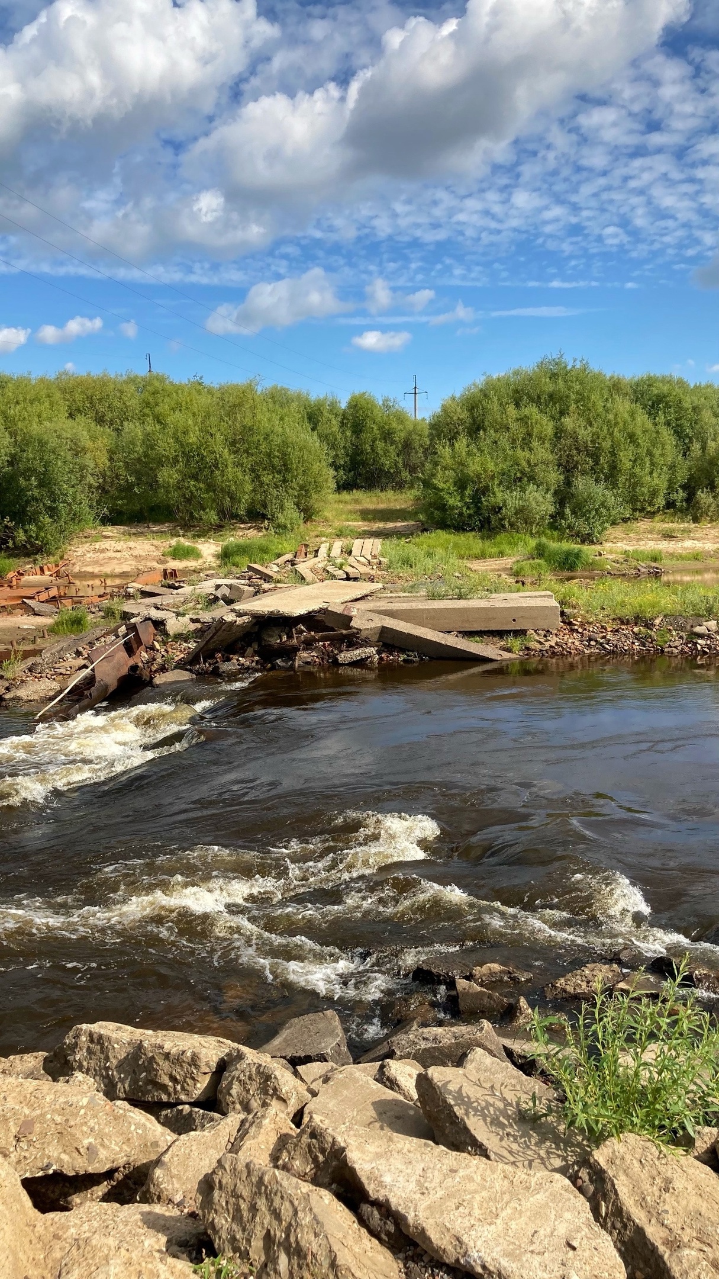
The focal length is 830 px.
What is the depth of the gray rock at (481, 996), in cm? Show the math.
Edges: (456, 992), (508, 1007)
Physical size ≈ 31.5 cm
Size in pixels = √((508 − 456)² + (1007 − 992)²) = 54 px
Distance = focal length × physical size ÷ size in pixels = 830 × 31.5 ÷ 54 = 484.2 cm
